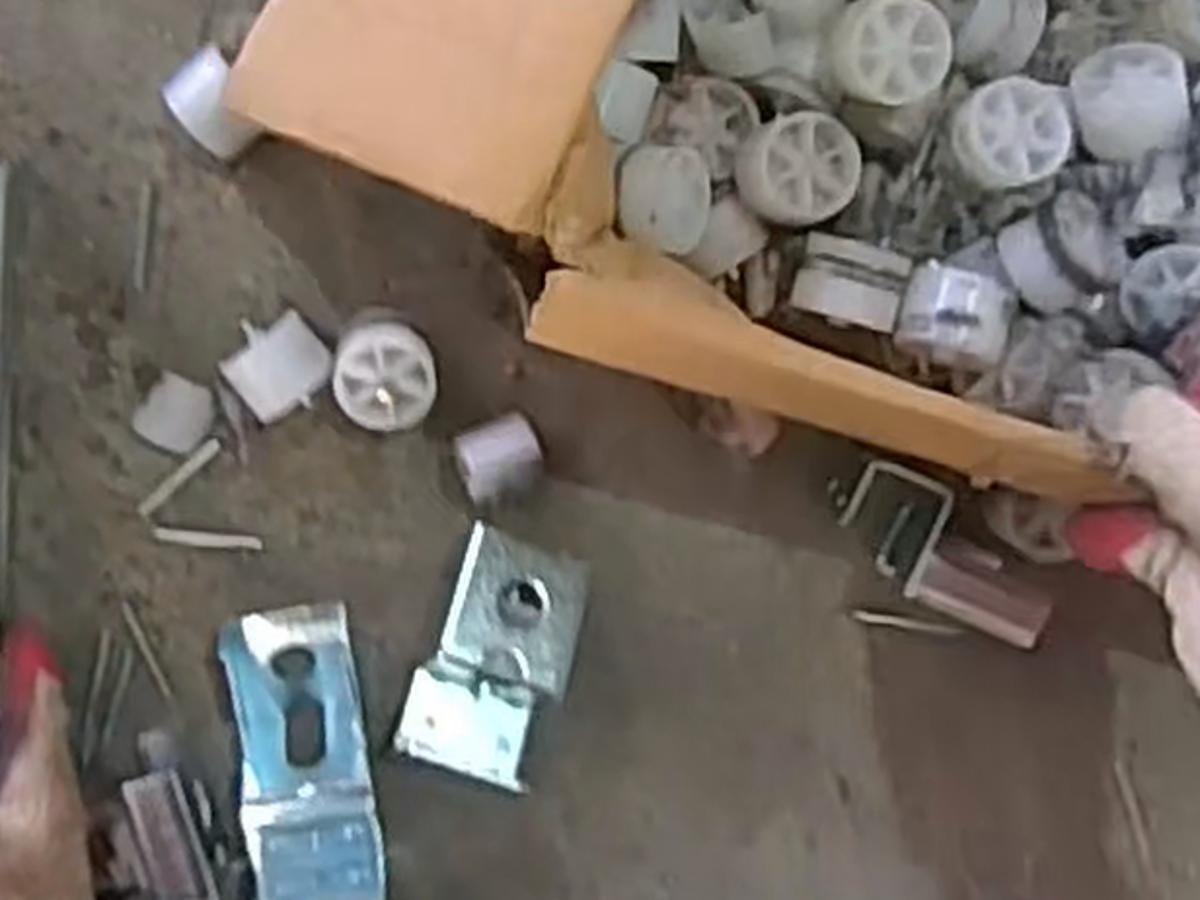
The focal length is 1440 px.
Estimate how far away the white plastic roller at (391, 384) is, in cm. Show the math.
Opposite edges: (384, 317), (384, 437)
Physical span ~ 4.2 cm
Apparent span = 437 - 317 = 120 px
Depth = focal length * physical span / apparent span = 1440 * 4.2 / 120 = 50.4 cm
